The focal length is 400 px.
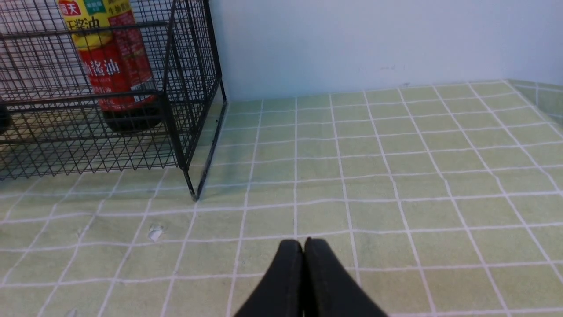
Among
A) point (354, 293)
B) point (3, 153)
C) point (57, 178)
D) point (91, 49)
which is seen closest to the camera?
point (354, 293)

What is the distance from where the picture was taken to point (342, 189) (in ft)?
1.325

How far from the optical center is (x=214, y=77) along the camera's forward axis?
542 mm

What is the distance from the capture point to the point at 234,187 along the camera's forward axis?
421 mm

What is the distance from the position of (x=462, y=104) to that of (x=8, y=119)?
0.628 m

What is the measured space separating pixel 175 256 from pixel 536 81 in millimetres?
558

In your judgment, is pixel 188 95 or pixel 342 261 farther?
pixel 188 95

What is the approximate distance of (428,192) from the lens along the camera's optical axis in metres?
0.390

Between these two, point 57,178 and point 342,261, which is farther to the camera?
point 57,178

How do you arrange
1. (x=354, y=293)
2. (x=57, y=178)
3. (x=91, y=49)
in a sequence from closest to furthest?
(x=354, y=293), (x=91, y=49), (x=57, y=178)

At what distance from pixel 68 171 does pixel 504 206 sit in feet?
1.537

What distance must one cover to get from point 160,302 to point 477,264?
24.7 centimetres

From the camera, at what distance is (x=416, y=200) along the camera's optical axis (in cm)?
38.0

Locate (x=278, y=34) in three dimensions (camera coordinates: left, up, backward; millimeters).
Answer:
(16, 178, -539)

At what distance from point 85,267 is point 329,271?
0.315 m

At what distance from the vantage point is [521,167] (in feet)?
1.351

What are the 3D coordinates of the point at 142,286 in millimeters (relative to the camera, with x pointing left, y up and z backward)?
(117, -96, -320)

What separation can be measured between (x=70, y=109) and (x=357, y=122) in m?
0.414

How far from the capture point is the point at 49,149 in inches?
20.34

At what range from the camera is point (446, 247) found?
0.330 metres

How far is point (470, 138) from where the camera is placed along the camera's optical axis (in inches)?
18.20

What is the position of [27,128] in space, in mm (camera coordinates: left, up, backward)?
(359, 51, -548)

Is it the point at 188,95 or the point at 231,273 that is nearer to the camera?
the point at 231,273
